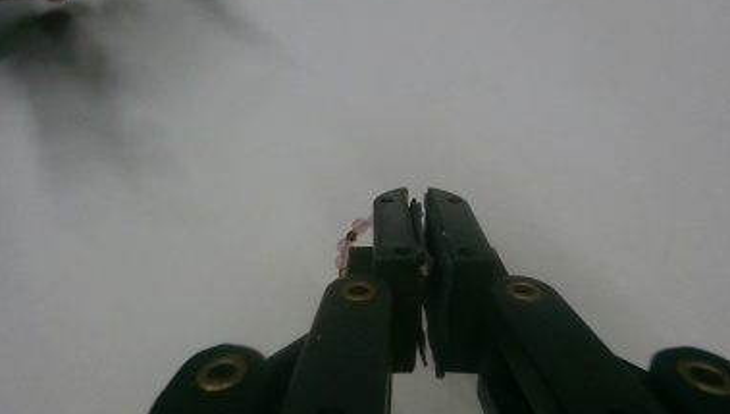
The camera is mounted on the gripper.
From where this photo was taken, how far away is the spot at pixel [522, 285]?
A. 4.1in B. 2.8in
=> B
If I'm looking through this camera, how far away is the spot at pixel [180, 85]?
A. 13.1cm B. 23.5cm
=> B
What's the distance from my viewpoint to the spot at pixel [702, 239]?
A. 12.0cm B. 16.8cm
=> B
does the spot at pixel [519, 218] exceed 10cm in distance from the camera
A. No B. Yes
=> B
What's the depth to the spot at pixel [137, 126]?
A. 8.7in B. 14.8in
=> A
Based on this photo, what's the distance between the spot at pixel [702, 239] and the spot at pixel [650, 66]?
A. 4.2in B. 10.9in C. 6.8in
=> A
